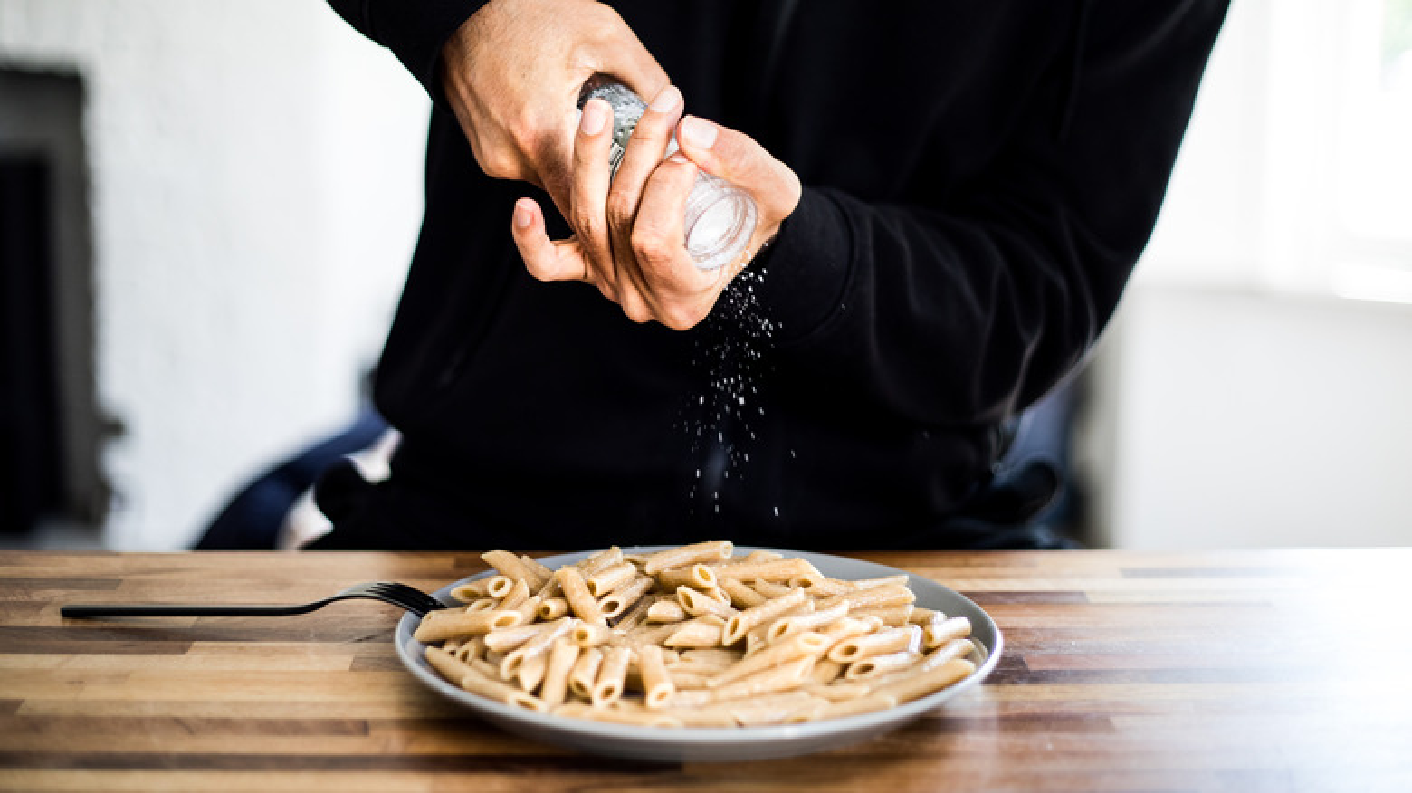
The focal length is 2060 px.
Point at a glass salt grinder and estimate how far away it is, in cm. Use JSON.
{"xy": [706, 198], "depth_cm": 100.3}
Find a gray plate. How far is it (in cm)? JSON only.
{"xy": [717, 737], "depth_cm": 81.4}
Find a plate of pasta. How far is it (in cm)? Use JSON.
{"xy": [696, 650], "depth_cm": 94.2}
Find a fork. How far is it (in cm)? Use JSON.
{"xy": [259, 611], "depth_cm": 101.3}
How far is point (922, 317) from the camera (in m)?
1.198
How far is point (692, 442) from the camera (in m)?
1.241
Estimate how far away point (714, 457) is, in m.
1.241
